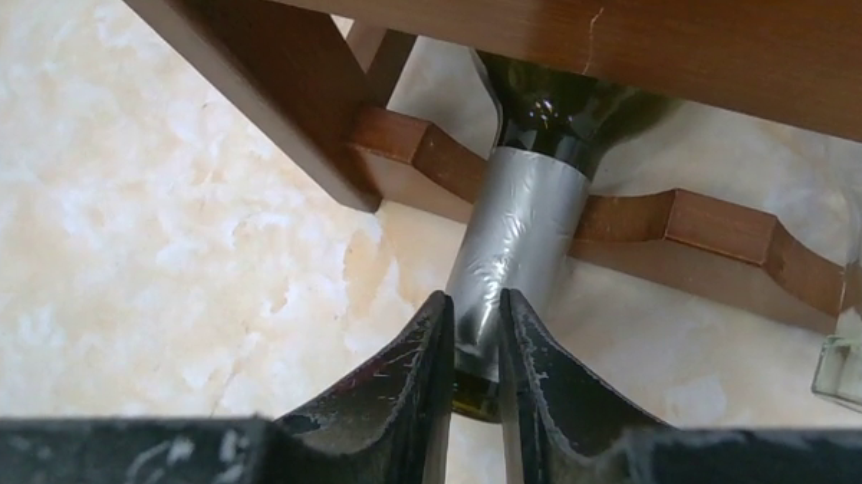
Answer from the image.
The gripper backs away from the wine rack at pixel (x=849, y=0) by moving to the left.
In this photo, the way the bottle at pixel (x=566, y=112) must go, left or right, to reach the wine rack at pixel (x=849, y=0) is right.
With the wine rack at pixel (x=849, y=0) as reference, camera depth of the bottle at pixel (x=566, y=112): farther.
